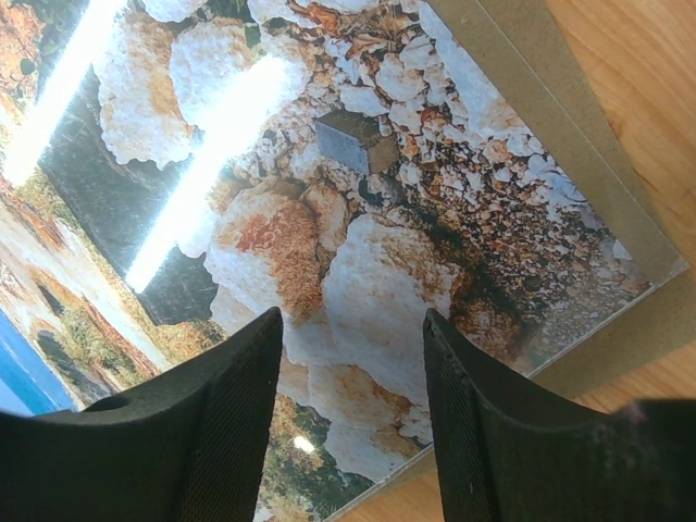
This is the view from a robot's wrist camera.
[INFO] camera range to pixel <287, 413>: 16.7 centimeters
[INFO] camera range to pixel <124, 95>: 15.3 centimeters
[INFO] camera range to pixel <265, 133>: 14.8 centimeters
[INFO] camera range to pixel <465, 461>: 7.9 centimeters
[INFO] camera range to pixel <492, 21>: 13.2 centimeters
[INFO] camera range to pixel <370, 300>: 15.4 centimeters
